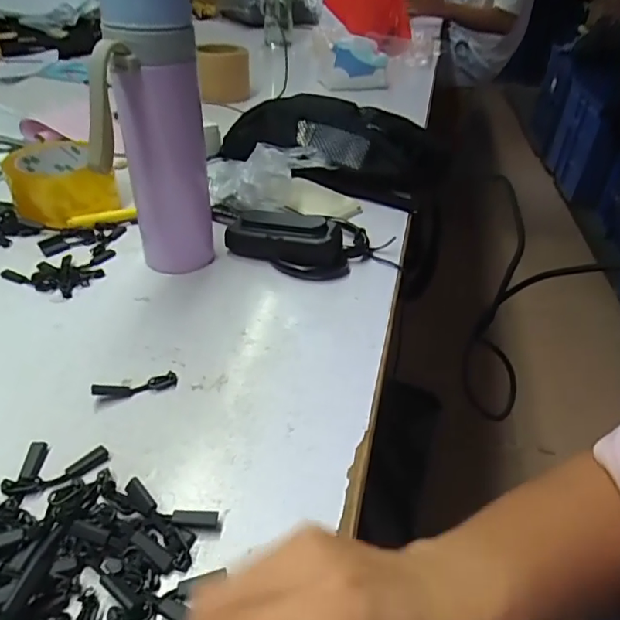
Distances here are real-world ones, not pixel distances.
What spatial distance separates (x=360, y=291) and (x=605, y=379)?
1592mm

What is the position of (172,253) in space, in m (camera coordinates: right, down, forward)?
(-0.123, -0.051, 0.448)

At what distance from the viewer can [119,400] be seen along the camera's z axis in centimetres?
33.4

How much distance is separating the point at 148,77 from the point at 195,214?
12.5cm

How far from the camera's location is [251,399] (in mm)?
339

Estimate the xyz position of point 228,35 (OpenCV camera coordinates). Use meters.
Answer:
(-0.256, -0.861, 1.580)

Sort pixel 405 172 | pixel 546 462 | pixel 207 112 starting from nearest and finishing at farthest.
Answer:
pixel 405 172 < pixel 207 112 < pixel 546 462

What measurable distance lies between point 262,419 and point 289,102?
1.486 ft

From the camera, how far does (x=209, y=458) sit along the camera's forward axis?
0.304 meters

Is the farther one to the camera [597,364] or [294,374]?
[597,364]

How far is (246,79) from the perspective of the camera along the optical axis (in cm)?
87.8

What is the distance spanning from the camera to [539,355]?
68.64 inches

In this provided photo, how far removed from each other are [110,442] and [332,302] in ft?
0.685

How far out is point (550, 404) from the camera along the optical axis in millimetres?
1734

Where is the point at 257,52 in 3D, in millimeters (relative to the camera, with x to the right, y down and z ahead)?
(-141, -695, 1355)

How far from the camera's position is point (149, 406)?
33.3 cm

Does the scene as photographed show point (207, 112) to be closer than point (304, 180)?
No

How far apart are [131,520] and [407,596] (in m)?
0.155

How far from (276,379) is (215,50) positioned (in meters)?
0.710

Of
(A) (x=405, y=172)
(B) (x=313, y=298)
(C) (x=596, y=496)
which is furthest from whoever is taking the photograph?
(A) (x=405, y=172)

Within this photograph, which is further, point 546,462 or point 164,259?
point 546,462

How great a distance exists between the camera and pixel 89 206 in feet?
1.698

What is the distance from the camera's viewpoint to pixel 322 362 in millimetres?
380
